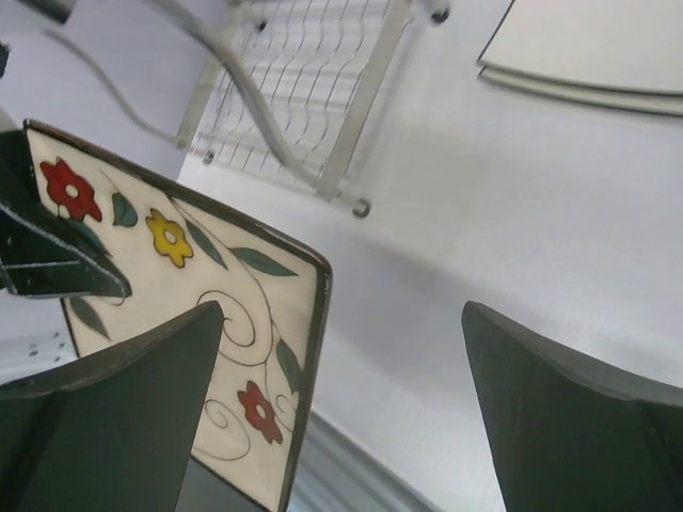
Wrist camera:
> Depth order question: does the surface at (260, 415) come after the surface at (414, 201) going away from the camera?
No.
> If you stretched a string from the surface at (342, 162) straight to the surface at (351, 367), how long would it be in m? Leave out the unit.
0.236
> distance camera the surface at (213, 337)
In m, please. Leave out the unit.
0.143
